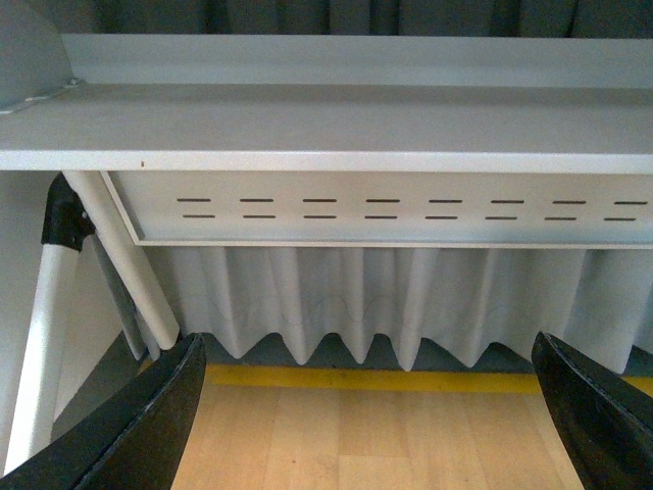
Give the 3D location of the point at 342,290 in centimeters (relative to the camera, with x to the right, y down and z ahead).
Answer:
(2.9, 7.2, 75.0)

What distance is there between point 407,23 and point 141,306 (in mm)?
556

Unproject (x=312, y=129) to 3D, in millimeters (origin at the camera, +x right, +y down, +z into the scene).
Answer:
(-13, -121, 406)

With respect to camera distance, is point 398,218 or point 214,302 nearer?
point 398,218

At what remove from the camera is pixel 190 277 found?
2.429 ft

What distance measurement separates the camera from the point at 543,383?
0.309 ft

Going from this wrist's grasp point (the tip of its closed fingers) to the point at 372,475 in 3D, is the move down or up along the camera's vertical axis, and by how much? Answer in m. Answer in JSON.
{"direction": "down", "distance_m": 0.335}

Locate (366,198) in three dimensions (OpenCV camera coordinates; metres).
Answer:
(0.055, -0.071, 0.551)

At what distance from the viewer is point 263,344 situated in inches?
32.94

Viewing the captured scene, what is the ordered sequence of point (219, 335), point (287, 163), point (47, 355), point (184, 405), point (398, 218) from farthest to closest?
point (219, 335) > point (398, 218) > point (47, 355) > point (287, 163) > point (184, 405)

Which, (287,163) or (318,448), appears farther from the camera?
(318,448)

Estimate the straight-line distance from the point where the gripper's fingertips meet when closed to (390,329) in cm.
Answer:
69.5

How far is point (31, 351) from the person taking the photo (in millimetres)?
446

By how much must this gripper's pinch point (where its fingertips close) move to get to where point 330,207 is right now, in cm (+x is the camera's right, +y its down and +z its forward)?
(-0.4, -8.1, 45.9)

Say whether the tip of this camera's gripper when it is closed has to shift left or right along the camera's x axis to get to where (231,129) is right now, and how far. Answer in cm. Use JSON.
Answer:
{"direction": "left", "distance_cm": 10.3}

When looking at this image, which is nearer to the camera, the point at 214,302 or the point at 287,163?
the point at 287,163

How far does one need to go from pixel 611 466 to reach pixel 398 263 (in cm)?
60.2

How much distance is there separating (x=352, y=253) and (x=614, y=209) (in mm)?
374

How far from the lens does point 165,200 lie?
20.84 inches

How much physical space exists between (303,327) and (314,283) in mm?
88

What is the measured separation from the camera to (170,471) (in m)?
0.083

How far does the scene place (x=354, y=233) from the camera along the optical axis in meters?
0.599

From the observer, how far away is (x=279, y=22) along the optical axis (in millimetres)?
552

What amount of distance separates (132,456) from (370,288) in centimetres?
67.3

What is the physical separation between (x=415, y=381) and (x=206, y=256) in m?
0.466

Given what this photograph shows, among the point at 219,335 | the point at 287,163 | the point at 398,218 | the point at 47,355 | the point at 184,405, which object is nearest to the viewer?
the point at 184,405

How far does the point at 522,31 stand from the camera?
54.2cm
